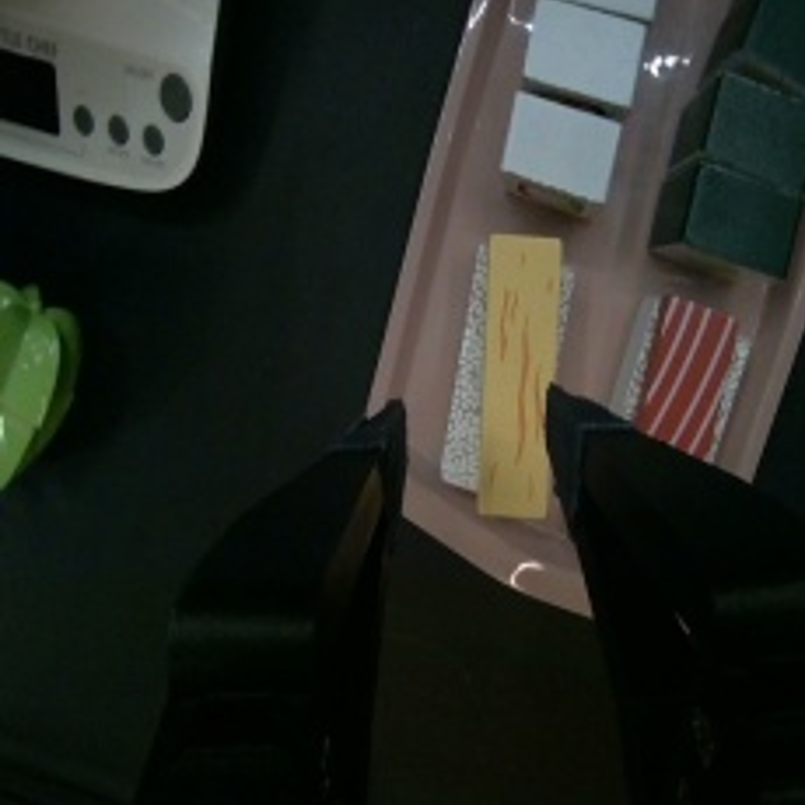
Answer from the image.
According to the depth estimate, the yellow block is 19.9 cm from the camera.
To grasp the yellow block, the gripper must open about 2.4 cm.
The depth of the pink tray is 22.9 cm.
